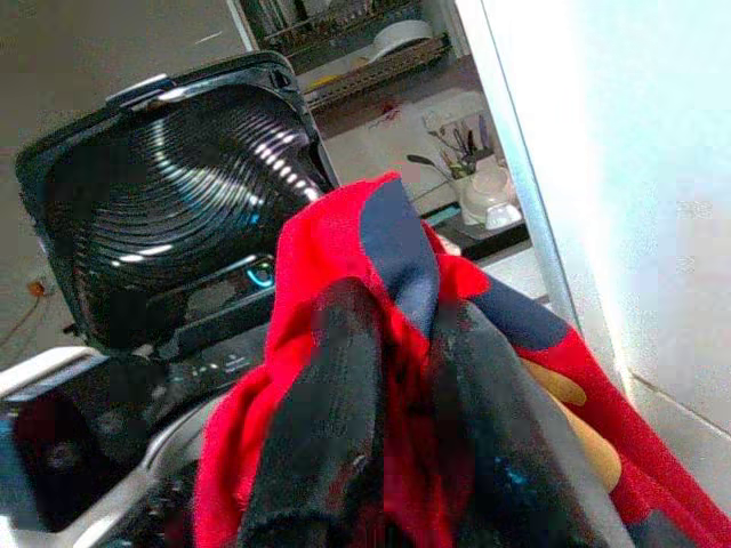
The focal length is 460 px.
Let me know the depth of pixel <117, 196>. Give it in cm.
About 66.6cm.
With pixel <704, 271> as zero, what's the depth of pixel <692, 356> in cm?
About 3.1cm.
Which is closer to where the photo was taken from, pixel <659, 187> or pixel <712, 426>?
Pixel <659, 187>.
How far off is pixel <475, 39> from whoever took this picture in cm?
About 27.8cm.
